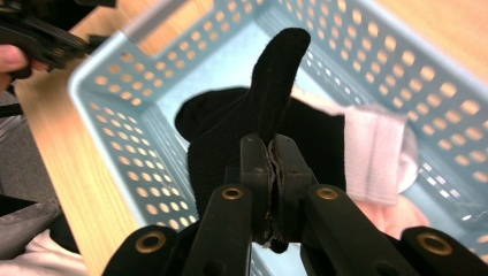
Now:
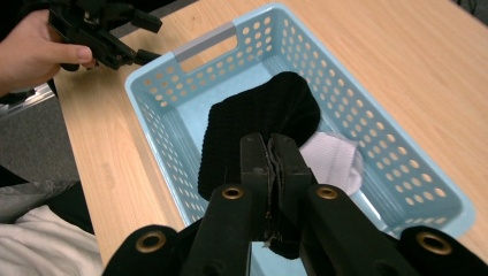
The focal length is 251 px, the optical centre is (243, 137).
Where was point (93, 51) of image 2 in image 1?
[24, 49]
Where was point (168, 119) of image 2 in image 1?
[149, 119]
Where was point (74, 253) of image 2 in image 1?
out of view
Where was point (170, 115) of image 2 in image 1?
[150, 114]
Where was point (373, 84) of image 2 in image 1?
[417, 21]
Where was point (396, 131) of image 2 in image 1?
[481, 95]
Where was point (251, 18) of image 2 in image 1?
out of view
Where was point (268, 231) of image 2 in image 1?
on the gripper
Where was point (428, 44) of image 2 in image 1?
out of view
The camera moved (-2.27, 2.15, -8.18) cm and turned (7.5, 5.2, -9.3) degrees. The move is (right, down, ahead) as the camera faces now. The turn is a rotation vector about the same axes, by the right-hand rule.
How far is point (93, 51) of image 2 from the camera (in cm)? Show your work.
Same point in image 1: (24, 49)
Lens distortion: small
Without the rotation = (24, 49) rotated by (-7.5, -5.2, 9.3) degrees = (8, 42)
Shift in x = 8 - 93 = -85 px
Pixels from centre = 8 - 243 = -235 px
Depth = (focal length * move right - pixels from centre * move ahead) / shift = (251 * (-2.27) - (-235) * (-8.18)) / (-85) = (-569.77 - 1922.3) / (-85) = -2492.07 / (-85) = 29.3 cm
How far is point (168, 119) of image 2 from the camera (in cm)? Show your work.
Same point in image 1: (149, 119)
Lens distortion: small
Without the rotation = (149, 119) rotated by (-7.5, -5.2, 9.3) degrees = (124, 134)
Shift in x = 124 - 168 = -44 px
Pixels from centre = 124 - 243 = -119 px
Depth = (focal length * move right - pixels from centre * move ahead) / shift = (251 * (-2.27) - (-119) * (-8.18)) / (-44) = (-569.77 - 973.42) / (-44) = -1543.19 / (-44) = 35.1 cm
